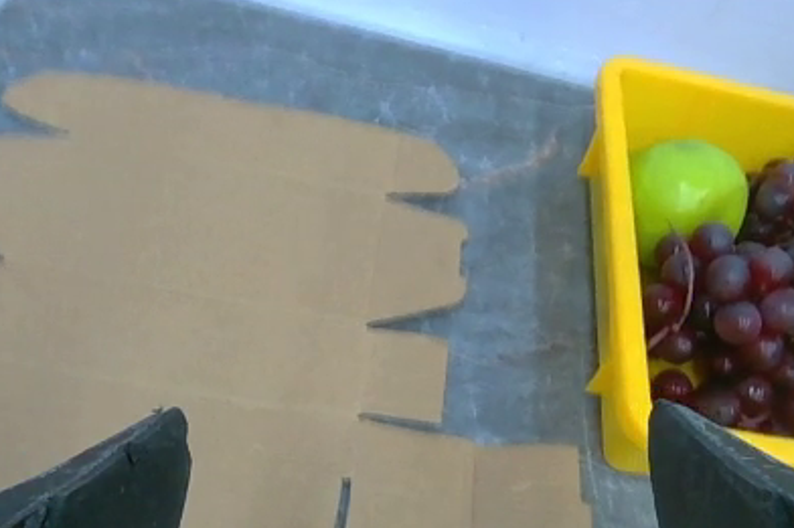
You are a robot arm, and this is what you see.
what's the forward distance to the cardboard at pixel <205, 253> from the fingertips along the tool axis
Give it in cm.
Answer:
20.2 cm
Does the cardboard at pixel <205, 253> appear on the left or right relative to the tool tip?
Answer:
left
